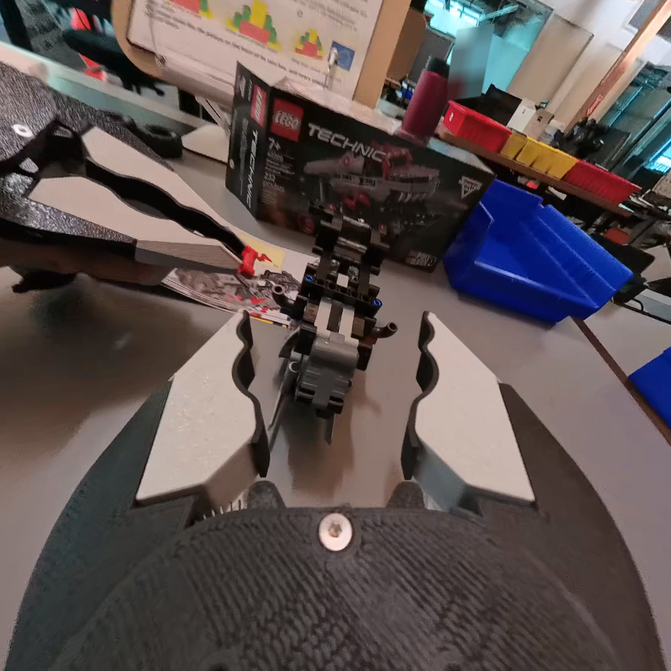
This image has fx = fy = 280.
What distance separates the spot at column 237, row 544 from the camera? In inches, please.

Looks like 1.9 in.

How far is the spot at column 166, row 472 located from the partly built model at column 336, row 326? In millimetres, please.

I'd say 126 mm.

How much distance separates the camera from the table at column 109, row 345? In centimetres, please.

19.6 cm or so.

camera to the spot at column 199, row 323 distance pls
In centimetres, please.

Its depth is about 23.2 cm.

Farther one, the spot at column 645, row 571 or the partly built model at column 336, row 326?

The spot at column 645, row 571 sits farther back.

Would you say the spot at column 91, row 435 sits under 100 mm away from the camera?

No.

